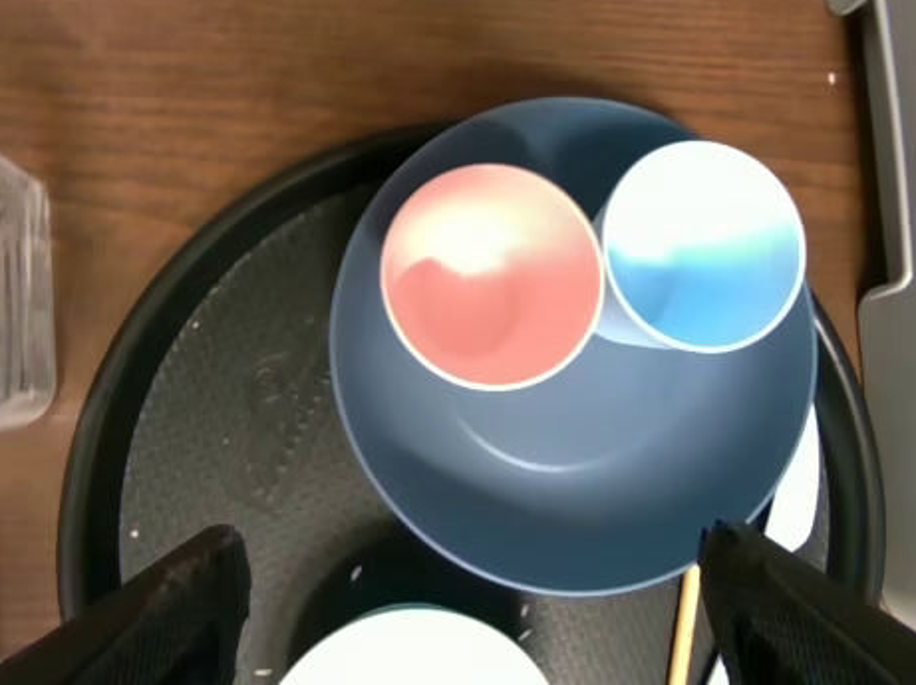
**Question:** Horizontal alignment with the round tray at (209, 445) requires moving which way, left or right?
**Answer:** Left

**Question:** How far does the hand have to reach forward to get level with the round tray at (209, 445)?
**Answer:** 16.1 centimeters

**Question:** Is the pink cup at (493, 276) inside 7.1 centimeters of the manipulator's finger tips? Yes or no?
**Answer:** No

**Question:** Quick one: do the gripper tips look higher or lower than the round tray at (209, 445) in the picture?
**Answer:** Lower

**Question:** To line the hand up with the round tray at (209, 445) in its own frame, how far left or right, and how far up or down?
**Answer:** Left: 11.8 centimeters, down: 9.9 centimeters

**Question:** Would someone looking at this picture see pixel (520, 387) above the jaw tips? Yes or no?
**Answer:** Yes

